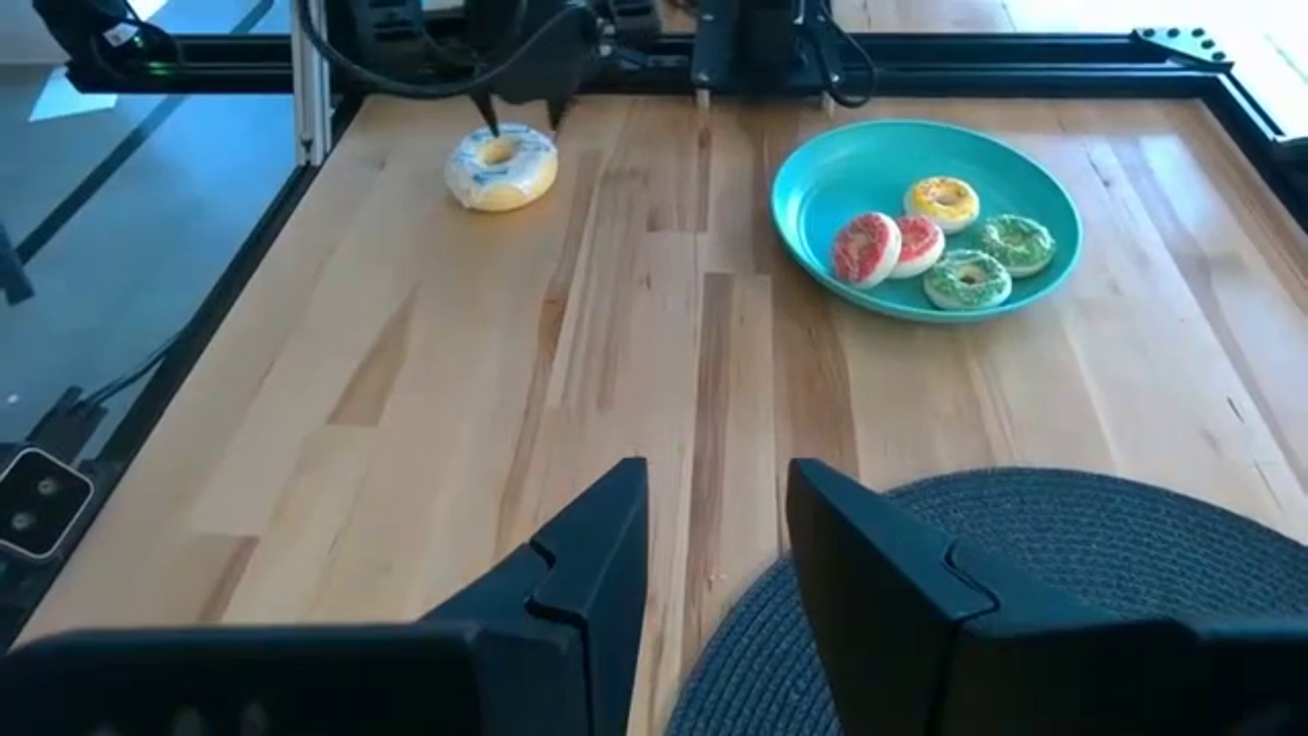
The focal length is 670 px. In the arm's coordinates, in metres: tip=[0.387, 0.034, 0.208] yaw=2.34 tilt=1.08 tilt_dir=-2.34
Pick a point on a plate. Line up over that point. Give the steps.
Plate: pixel (847, 174)
Where the gripper would land: below the picture
Gap right in the picture: about 0.108 m
Gap up in the picture: about 0.375 m
Picture right, in the arm's axes = (cos(yaw), sin(yaw)) = (cos(2.34), sin(2.34)) = (-0.696, 0.718)
Picture up, in the arm's axes = (-sin(yaw), cos(yaw)) = (-0.718, -0.696)
Move = gap right * picture right + gap up * picture up = 0.108 * (-0.696, 0.718) + 0.375 * (-0.718, -0.696) = (-0.344, -0.183) m
Target = tip + move = (0.387, 0.034) + (-0.344, -0.183) = (0.043, -0.149) m
Distance to move = sqrt((-0.344)^2 + (-0.183)^2) = 0.390 m
Lined up before moving (within 0.02 m)? 0.390 >= 0.02, so no
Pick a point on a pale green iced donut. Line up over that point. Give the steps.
Pale green iced donut: pixel (1014, 236)
Where the gripper would land: below the picture
Gap right in the picture: about 0.202 m
Gap up in the picture: about 0.293 m
Picture right, in the arm's axes = (cos(yaw), sin(yaw)) = (cos(2.34), sin(2.34)) = (-0.696, 0.718)
Picture up, in the arm's axes = (-sin(yaw), cos(yaw)) = (-0.718, -0.696)
Move = gap right * picture right + gap up * picture up = 0.202 * (-0.696, 0.718) + 0.293 * (-0.718, -0.696) = (-0.351, -0.059) m
Target = tip + move = (0.387, 0.034) + (-0.351, -0.059) = (0.036, -0.025) m
Distance to move = sqrt((-0.351)^2 + (-0.059)^2) = 0.356 m
Lined up before moving (within 0.02 m)? 0.356 >= 0.02, so no
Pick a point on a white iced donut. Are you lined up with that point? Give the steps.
White iced donut: pixel (501, 170)
Where the gripper would land: below the picture
Gap right in the picture: about -0.143 m
Gap up in the picture: about 0.370 m
Picture right, in the arm's axes = (cos(yaw), sin(yaw)) = (cos(2.34), sin(2.34)) = (-0.696, 0.718)
Picture up, in the arm's axes = (-sin(yaw), cos(yaw)) = (-0.718, -0.696)
Move = gap right * picture right + gap up * picture up = -0.143 * (-0.696, 0.718) + 0.370 * (-0.718, -0.696) = (-0.166, -0.360) m
Target = tip + move = (0.387, 0.034) + (-0.166, -0.360) = (0.221, -0.326) m
Distance to move = sqrt((-0.166)^2 + (-0.360)^2) = 0.396 m
Lined up (within 0.02 m)? 0.396 >= 0.02, so no
